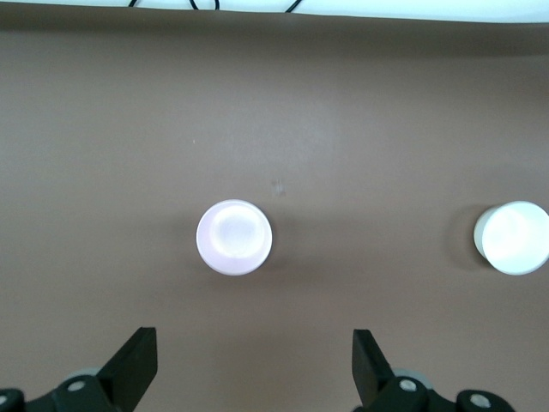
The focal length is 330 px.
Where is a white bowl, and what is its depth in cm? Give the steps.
Pixel: (233, 232)
Opposite edges: (234, 199), (234, 275)
Span in pixels = 275 - 199 = 76 px
Physical span: about 12.5 cm
Distance = focal length * physical span / span in pixels = 330 * 12.5 / 76 = 54.3 cm
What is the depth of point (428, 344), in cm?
59.2
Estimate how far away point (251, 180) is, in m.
0.559
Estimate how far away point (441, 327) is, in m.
0.590
